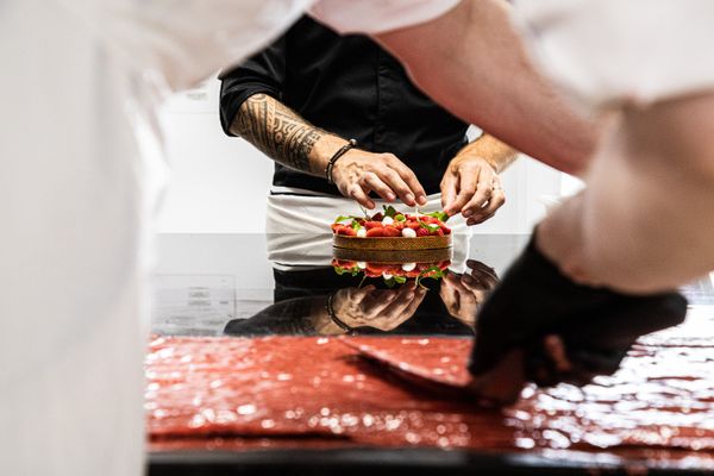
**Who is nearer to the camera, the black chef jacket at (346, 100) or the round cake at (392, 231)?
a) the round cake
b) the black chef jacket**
a) the round cake

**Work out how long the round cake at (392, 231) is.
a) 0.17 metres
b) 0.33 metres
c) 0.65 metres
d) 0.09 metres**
a) 0.17 metres

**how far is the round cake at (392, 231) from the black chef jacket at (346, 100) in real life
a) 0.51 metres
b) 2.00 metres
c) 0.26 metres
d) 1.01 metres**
a) 0.51 metres

